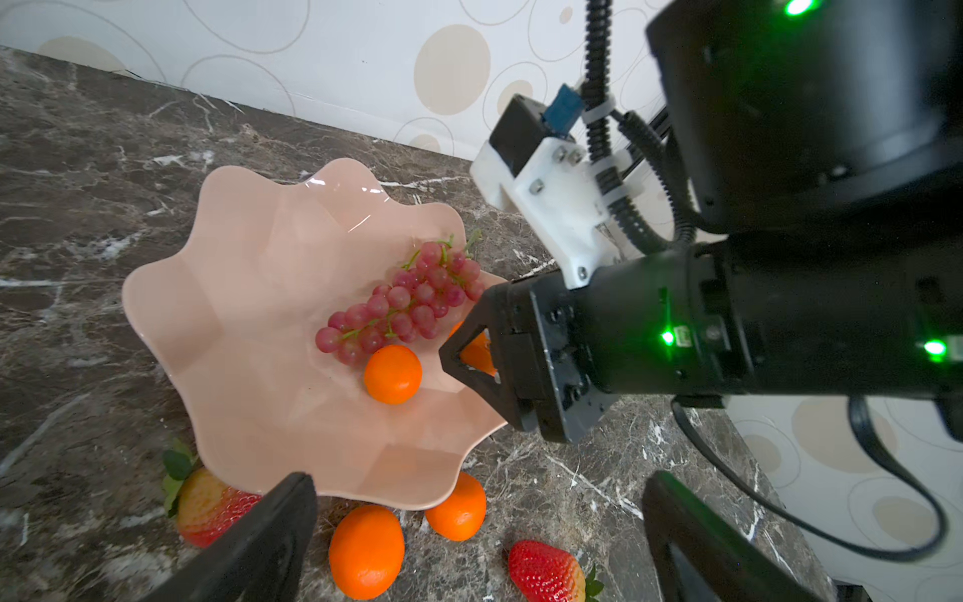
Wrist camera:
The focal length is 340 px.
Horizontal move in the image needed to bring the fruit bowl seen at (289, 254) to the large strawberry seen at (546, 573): right.
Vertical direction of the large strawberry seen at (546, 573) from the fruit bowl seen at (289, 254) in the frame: down
